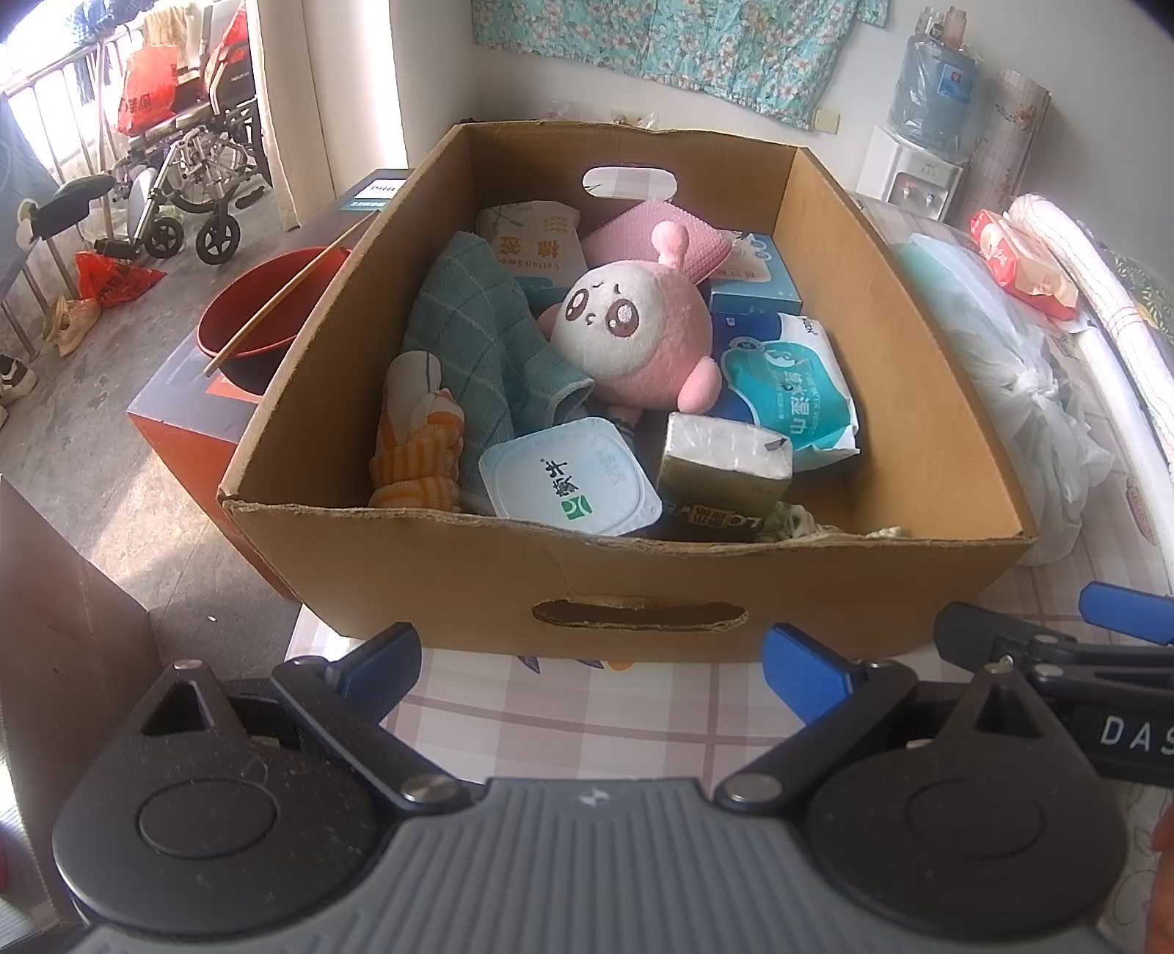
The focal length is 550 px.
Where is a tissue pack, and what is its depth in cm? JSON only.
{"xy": [727, 459], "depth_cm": 22.1}
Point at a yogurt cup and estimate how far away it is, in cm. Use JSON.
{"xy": [571, 487], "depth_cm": 22.6}
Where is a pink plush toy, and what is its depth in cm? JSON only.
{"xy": [639, 337], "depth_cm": 27.7}
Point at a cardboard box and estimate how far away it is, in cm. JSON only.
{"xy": [412, 564], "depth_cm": 17.4}
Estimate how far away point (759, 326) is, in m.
0.328
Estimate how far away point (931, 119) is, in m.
1.159
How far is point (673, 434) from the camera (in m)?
0.226
